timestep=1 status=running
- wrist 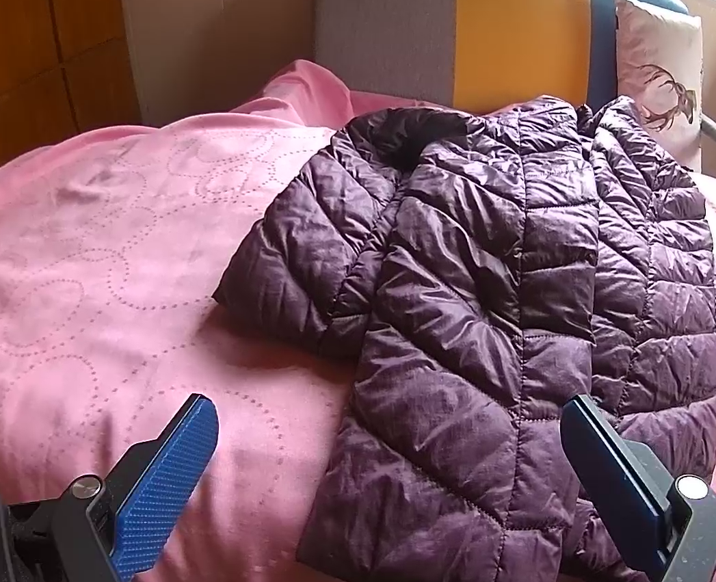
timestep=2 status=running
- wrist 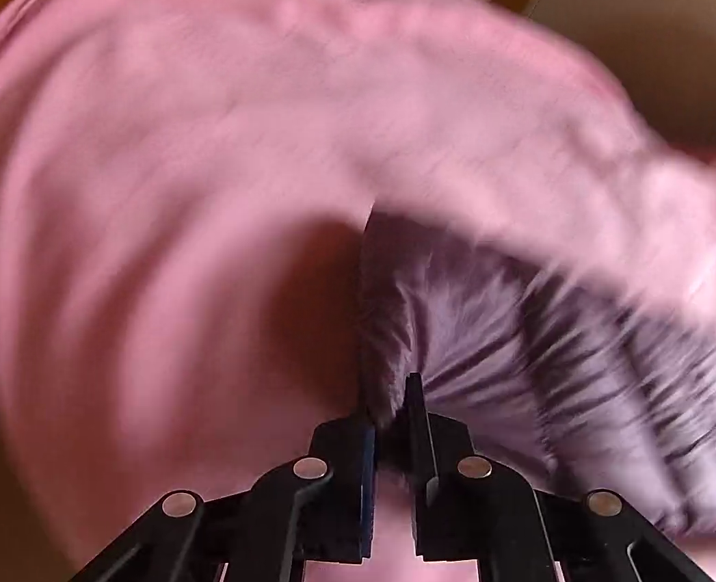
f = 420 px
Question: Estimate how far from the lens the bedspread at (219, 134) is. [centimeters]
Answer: Close to 19.1 centimetres.

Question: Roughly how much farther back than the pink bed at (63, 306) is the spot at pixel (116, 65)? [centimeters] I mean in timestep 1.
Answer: By about 94.5 centimetres.

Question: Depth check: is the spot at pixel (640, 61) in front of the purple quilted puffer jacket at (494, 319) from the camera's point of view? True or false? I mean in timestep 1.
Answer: false

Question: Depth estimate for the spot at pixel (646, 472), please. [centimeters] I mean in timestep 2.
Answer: Around 15.3 centimetres.

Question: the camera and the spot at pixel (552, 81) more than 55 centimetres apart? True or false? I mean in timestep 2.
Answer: false

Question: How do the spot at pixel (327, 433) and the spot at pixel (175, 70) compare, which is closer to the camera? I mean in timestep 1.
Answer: Should be the spot at pixel (327, 433).

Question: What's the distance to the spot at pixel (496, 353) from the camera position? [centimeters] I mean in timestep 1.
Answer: The spot at pixel (496, 353) sits about 21.5 centimetres away.

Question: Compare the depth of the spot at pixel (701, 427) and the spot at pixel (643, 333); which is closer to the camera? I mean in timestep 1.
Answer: Pretty sure it's the spot at pixel (701, 427).

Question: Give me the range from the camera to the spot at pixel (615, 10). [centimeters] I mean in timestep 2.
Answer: Maybe 92.4 centimetres.

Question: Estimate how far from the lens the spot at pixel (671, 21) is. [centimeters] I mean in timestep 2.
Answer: Roughly 80.1 centimetres from the viewpoint.

